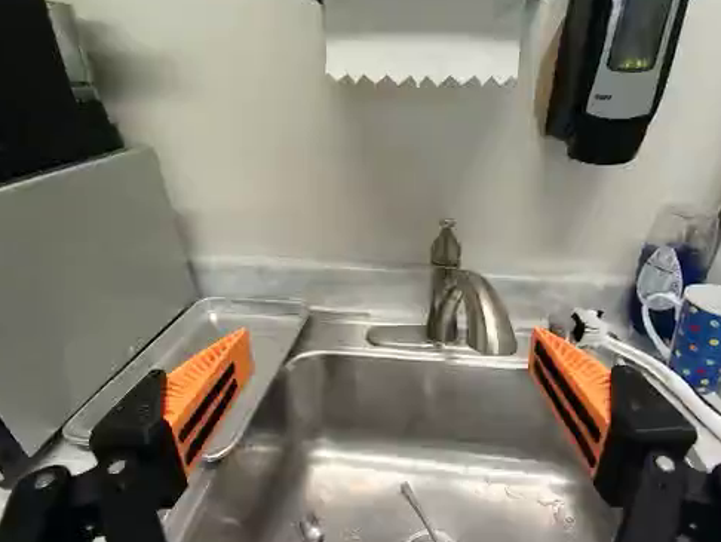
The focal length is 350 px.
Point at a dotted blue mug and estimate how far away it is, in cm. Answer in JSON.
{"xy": [718, 317], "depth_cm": 44.6}
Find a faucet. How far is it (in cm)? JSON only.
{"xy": [484, 315], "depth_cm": 36.8}
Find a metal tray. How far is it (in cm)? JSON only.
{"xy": [273, 322], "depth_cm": 67.5}
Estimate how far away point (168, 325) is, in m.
0.622
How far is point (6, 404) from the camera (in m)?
0.366
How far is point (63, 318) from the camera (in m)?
0.429
